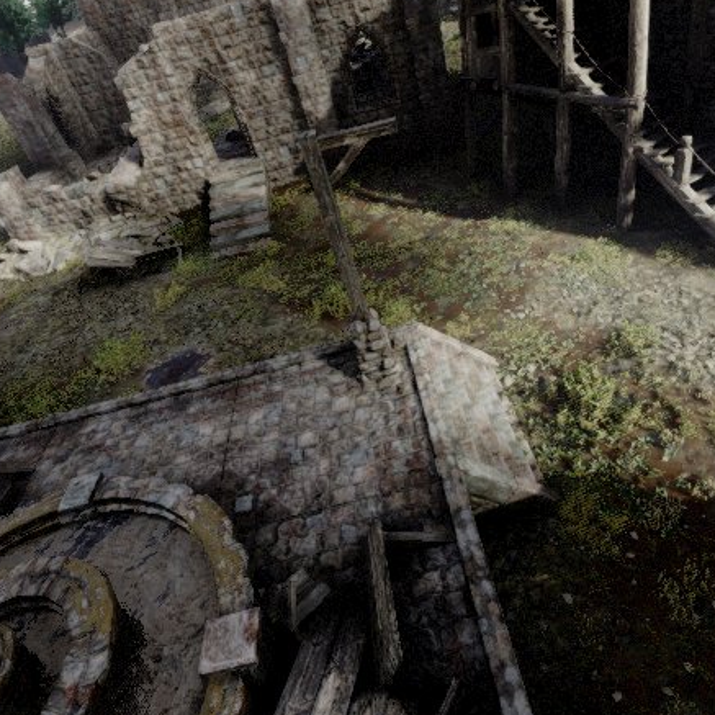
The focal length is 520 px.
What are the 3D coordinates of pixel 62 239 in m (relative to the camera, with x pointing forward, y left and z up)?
(23.91, 13.10, 5.43)

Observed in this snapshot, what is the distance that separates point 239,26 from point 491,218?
12564 mm

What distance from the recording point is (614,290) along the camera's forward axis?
12.9m

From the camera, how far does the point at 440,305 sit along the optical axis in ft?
47.0

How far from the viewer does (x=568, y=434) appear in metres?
10.1

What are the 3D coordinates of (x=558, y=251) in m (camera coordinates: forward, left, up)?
(14.72, -5.94, 3.16)

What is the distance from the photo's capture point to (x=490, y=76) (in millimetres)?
16447

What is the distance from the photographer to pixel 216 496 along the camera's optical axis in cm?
932

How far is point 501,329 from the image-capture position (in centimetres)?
1290

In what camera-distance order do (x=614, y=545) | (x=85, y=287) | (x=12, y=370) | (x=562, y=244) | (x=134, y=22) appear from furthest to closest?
(x=134, y=22)
(x=85, y=287)
(x=12, y=370)
(x=562, y=244)
(x=614, y=545)

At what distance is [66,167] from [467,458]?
1075 inches

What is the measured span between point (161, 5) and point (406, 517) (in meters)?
40.3

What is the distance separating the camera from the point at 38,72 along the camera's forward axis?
27.2m

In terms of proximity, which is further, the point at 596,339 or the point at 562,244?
the point at 562,244

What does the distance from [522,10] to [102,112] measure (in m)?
26.0

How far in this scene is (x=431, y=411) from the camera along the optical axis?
9.31 m

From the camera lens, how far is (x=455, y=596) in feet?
23.1

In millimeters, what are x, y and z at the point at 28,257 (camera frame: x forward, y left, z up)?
(23288, 14119, 4473)

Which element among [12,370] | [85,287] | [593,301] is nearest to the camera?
[593,301]

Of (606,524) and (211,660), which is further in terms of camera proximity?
(606,524)

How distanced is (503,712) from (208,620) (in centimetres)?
347

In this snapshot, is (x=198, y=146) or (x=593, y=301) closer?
(x=593, y=301)

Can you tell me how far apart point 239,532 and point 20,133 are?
86.1 ft
